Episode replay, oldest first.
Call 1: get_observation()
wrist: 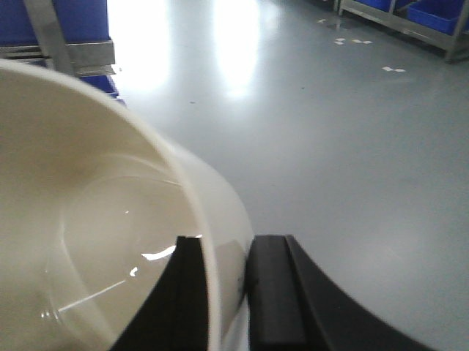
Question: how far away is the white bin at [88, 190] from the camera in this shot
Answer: approximately 0.180 m

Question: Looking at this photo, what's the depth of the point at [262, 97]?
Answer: approximately 2.282 m

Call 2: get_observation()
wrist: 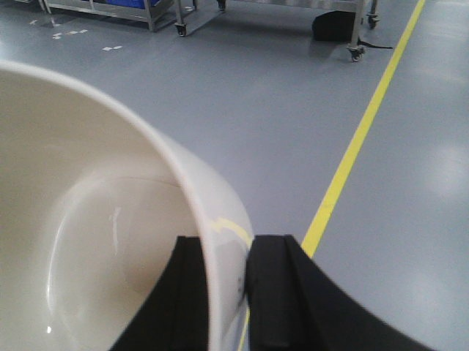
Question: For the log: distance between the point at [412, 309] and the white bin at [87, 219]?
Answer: approximately 1.224 m

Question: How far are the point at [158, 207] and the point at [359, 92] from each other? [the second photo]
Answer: approximately 2.176 m

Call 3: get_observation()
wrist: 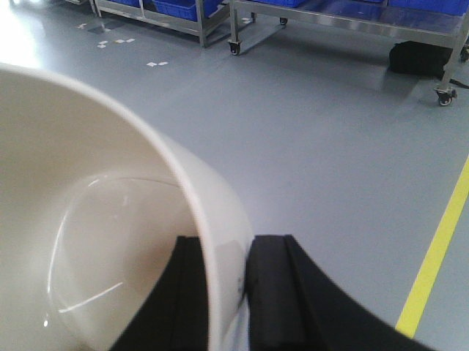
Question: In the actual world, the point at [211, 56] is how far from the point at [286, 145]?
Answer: approximately 1.110 m

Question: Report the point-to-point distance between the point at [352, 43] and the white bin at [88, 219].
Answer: approximately 2.718 m

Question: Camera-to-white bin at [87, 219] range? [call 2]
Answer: approximately 0.175 m

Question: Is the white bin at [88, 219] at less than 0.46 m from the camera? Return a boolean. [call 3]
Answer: true

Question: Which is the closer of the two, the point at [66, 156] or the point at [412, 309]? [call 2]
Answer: the point at [66, 156]

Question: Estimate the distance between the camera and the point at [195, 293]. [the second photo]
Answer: approximately 0.086 m

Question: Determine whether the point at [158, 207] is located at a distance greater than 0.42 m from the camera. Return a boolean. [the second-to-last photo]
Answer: false

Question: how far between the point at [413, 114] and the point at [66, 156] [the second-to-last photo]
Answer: approximately 2.101 m

